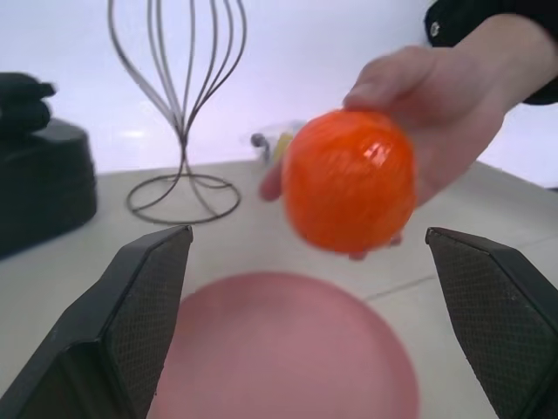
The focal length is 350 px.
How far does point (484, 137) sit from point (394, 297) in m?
0.207

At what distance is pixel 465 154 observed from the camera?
0.193 metres

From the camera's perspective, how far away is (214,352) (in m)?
0.264

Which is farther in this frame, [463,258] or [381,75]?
[381,75]

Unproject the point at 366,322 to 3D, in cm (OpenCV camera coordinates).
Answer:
(7.4, 9.5, 29.2)

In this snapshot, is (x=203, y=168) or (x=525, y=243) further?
(x=203, y=168)

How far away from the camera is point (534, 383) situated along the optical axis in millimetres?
61

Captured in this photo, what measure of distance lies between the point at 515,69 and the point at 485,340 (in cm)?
18.0

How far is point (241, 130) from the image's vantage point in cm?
60.9

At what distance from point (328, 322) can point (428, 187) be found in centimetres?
16.2

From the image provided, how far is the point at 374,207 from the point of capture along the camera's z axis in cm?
12.7

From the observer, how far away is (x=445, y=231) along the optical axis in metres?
0.096

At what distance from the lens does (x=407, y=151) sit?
5.10 inches

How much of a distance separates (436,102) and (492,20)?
3.32 inches

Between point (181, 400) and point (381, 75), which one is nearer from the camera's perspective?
point (381, 75)

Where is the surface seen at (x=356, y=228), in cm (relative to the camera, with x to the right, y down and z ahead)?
(2.9, 0.6, 13.1)

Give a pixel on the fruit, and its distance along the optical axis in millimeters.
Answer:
[348, 180], 124 millimeters

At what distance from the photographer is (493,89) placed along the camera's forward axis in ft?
0.608
